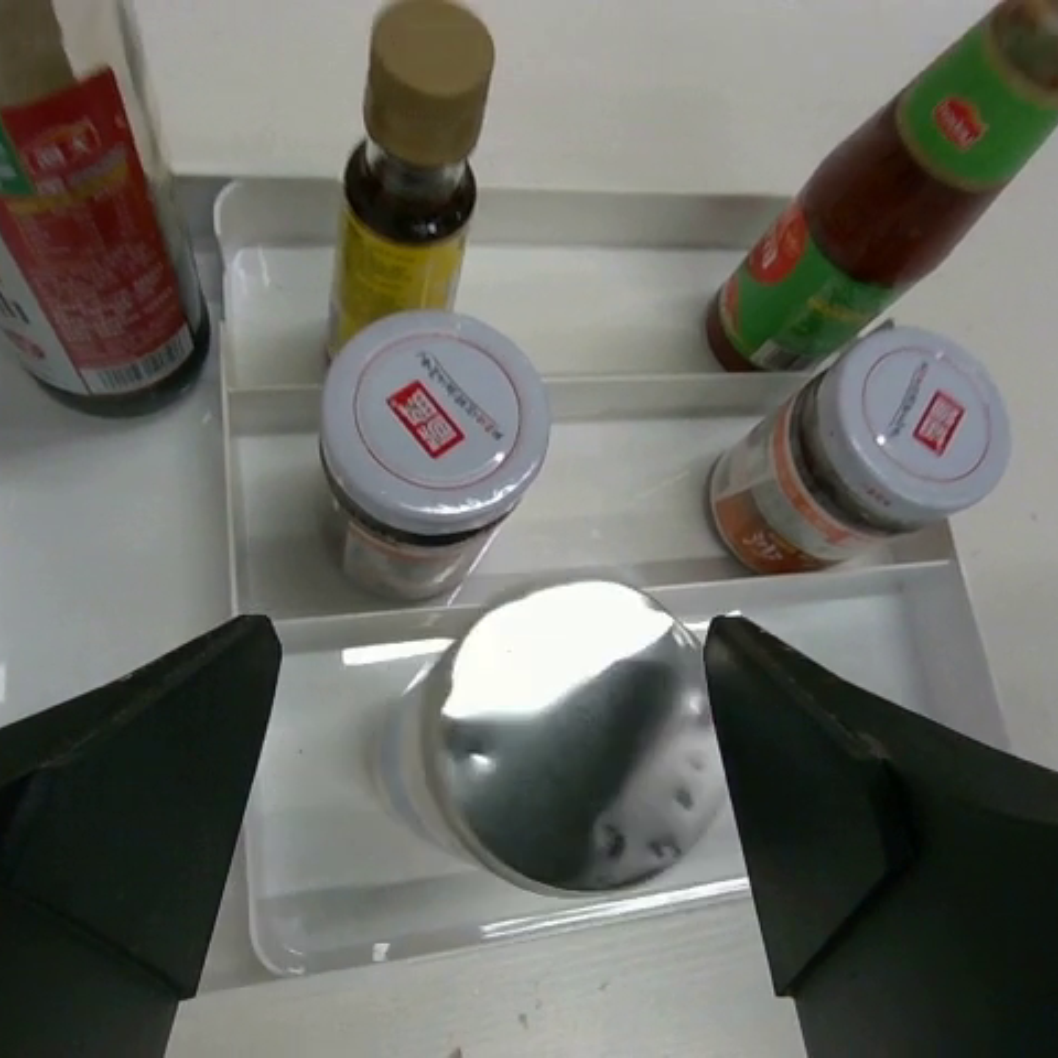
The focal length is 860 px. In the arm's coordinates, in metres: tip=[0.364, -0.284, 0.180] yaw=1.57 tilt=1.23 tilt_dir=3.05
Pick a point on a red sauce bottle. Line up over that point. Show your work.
Red sauce bottle: at (884, 188)
Spot straight below the gripper: (391, 737)
Offset right in the image ≈ 0.130 m
Offset up in the image ≈ 0.153 m
Image right, in the arm's axes = (cos(yaw), sin(yaw)) = (cos(1.57), sin(1.57)) = (0.001, 1.000)
Image up, in the arm's axes = (-sin(yaw), cos(yaw)) = (-1.000, 0.001)
Move = offset right × image right + offset up × image up = 0.130 × (0.001, 1.000) + 0.153 × (-1.000, 0.001) = (-0.153, 0.130) m
Target = tip + move = (0.364, -0.284) + (-0.153, 0.130) = (0.211, -0.154) m
Distance to move = √((-0.153)² + 0.130²) = 0.201 m
Lined up before moving (within 0.02 m)? 0.201 ≥ 0.02, so no
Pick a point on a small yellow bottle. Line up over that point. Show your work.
Small yellow bottle: at (404, 199)
Spot straight below the gripper: (391, 737)
Offset right in the image ≈ -0.014 m
Offset up in the image ≈ 0.124 m
Image right, in the arm's axes = (cos(yaw), sin(yaw)) = (cos(1.57), sin(1.57)) = (0.001, 1.000)
Image up, in the arm's axes = (-sin(yaw), cos(yaw)) = (-1.000, 0.001)
Move = offset right × image right + offset up × image up = -0.014 × (0.001, 1.000) + 0.124 × (-1.000, 0.001) = (-0.124, -0.014) m
Target = tip + move = (0.364, -0.284) + (-0.124, -0.014) = (0.240, -0.298) m
Distance to move = √((-0.124)² + (-0.014)²) = 0.125 m
Lined up before moving (within 0.02 m)? 0.125 ≥ 0.02, so no
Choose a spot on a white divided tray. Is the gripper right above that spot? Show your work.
White divided tray: at (25, 574)
Spot straight below the gripper: (391, 737)
Offset right in the image ≈ -0.123 m
Offset up in the image ≈ 0.050 m
Image right, in the arm's axes = (cos(yaw), sin(yaw)) = (cos(1.57), sin(1.57)) = (0.001, 1.000)
Image up, in the arm's axes = (-sin(yaw), cos(yaw)) = (-1.000, 0.001)
Move = offset right × image right + offset up × image up = -0.123 × (0.001, 1.000) + 0.050 × (-1.000, 0.001) = (-0.050, -0.123) m
Target = tip + move = (0.364, -0.284) + (-0.050, -0.123) = (0.314, -0.407) m
Distance to move = √((-0.050)² + (-0.123)²) = 0.133 m
Lined up (within 0.02 m)? 0.133 ≥ 0.02, so no
